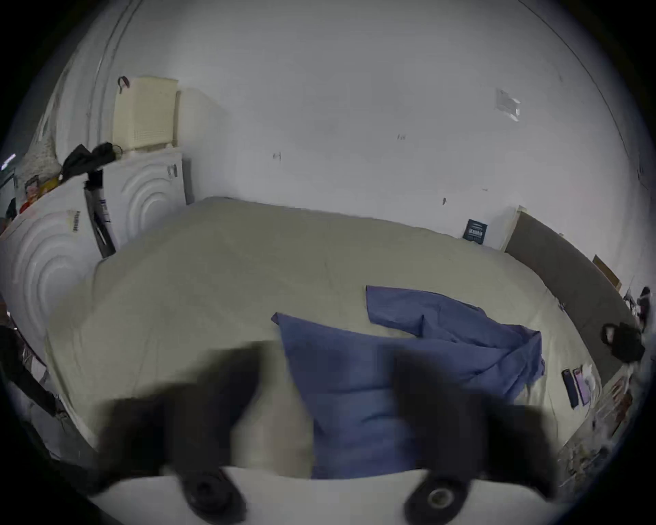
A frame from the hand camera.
How far does pixel (x=352, y=202) lie from the point of view of this shot?
around 40.4 in

What is the depth value of pixel (x=351, y=191)?
around 39.2 in

When you look at this photo, can you tell me which of the two, pixel (x=320, y=98) or pixel (x=221, y=236), is positioned farther away from the camera that took it?
pixel (x=320, y=98)

